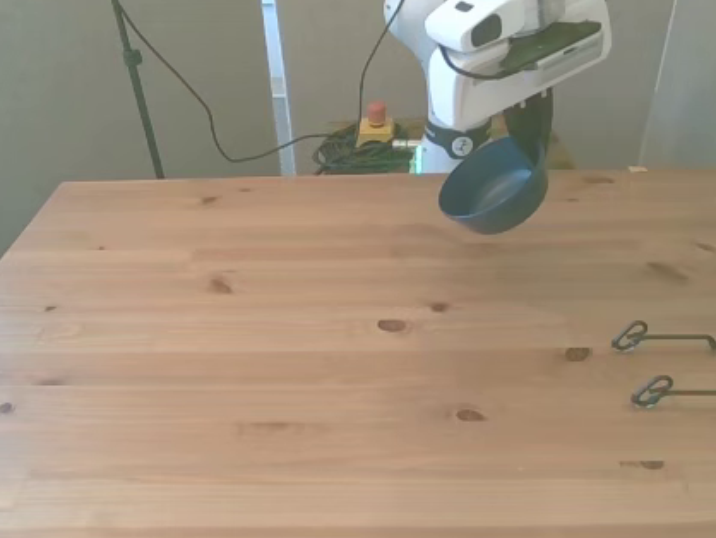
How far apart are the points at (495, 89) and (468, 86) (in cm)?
3.3
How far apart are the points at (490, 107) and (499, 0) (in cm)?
10.3
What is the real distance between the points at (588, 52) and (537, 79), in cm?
6.5
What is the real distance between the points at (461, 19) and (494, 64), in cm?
5.7
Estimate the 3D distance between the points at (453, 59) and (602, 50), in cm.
17.8
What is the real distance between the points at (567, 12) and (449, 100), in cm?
14.4
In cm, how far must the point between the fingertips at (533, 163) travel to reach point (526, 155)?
2.3
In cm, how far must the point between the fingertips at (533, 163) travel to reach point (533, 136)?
4.4
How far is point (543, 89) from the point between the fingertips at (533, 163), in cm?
9.1
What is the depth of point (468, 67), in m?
0.612
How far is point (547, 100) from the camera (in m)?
0.693
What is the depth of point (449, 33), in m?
0.602
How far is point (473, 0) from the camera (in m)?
0.612
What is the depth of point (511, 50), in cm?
63.4
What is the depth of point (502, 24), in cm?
59.6
